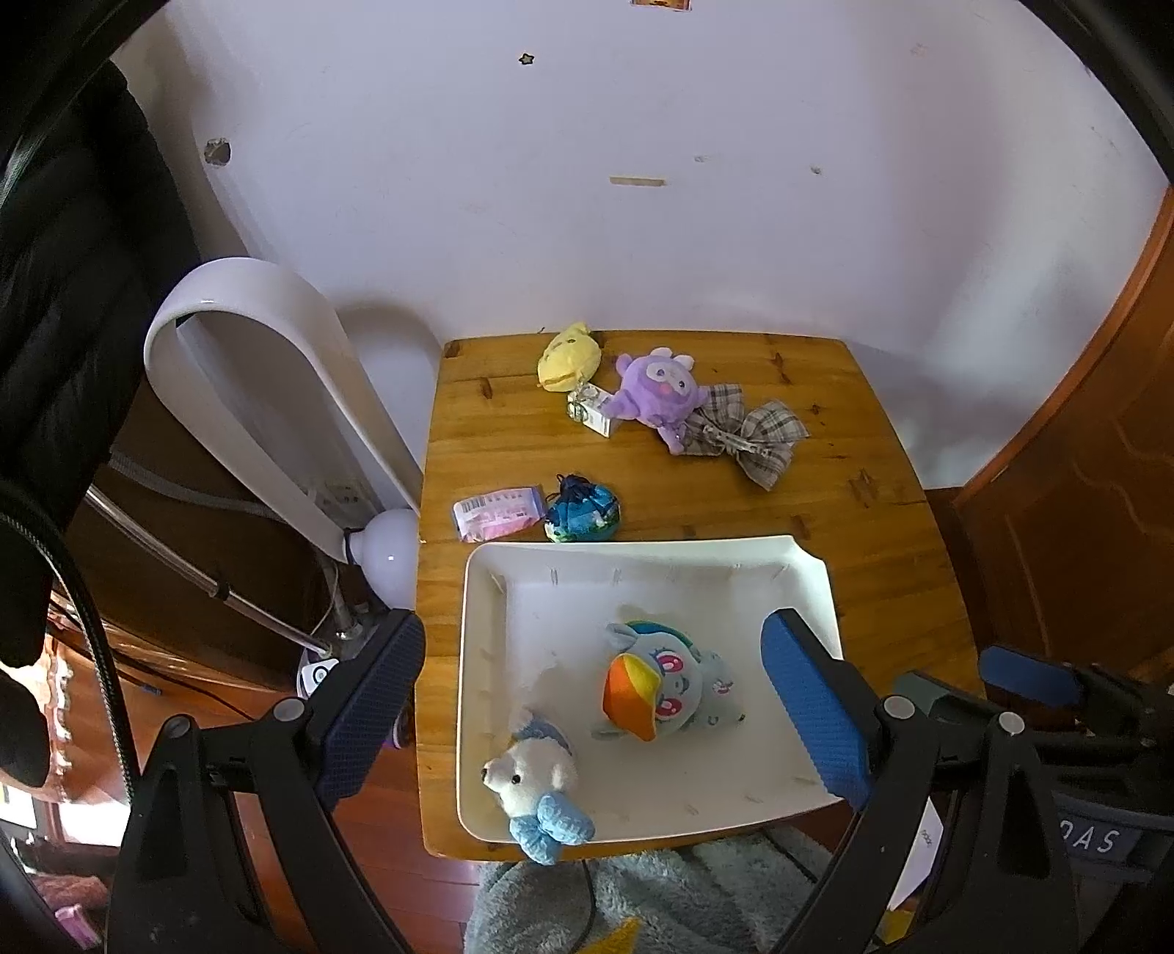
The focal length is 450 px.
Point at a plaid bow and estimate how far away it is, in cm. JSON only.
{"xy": [745, 434], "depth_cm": 48.3}
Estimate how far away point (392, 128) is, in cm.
31.4
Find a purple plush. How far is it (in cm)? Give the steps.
Location: (657, 386)
Opposite edges: (620, 378), (694, 410)
Apparent size = √((694 − 620)² + (410 − 378)²) = 81 px
Actual size ≈ 8.7 cm
Depth = focal length × actual size ÷ apparent size = 450 × 8.7 ÷ 81 = 48.3 cm
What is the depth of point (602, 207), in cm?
43.6
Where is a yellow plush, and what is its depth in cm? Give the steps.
Location: (567, 357)
Opposite edges: (538, 382), (595, 341)
Apparent size = √((595 − 538)² + (382 − 341)²) = 70 px
Actual size ≈ 7.7 cm
Depth = focal length × actual size ÷ apparent size = 450 × 7.7 ÷ 70 = 49.5 cm
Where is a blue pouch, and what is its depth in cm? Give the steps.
Location: (584, 511)
Opposite edges: (547, 508), (620, 508)
Apparent size = 620 − 547 = 73 px
Actual size ≈ 6.8 cm
Depth = focal length × actual size ÷ apparent size = 450 × 6.8 ÷ 73 = 41.9 cm
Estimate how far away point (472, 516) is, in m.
0.420
